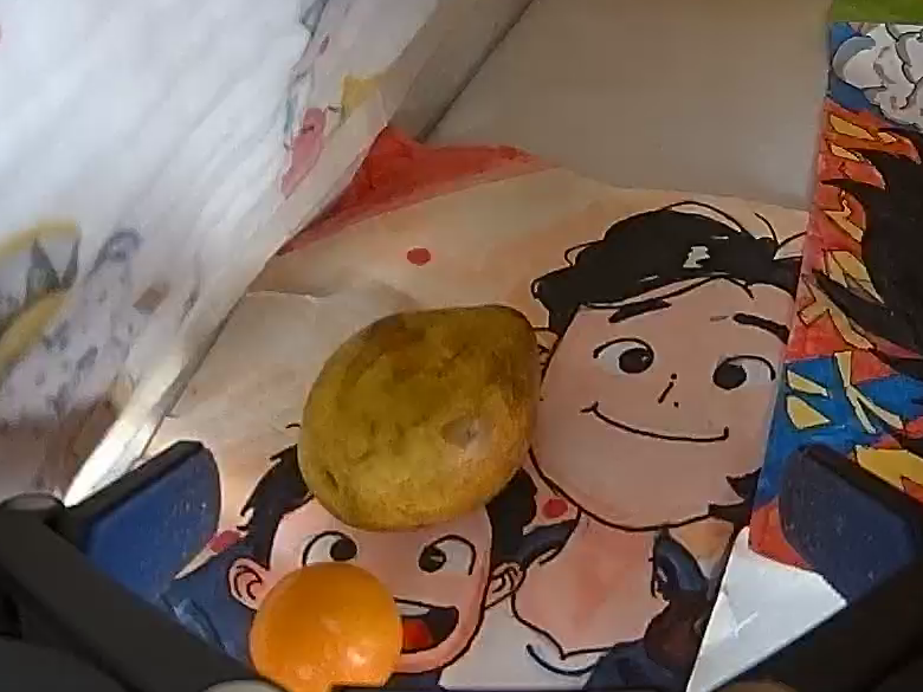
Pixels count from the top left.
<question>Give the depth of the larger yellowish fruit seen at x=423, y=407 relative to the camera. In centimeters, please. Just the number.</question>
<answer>19.0</answer>
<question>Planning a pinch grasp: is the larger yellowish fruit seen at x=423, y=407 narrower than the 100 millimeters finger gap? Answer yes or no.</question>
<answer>yes</answer>
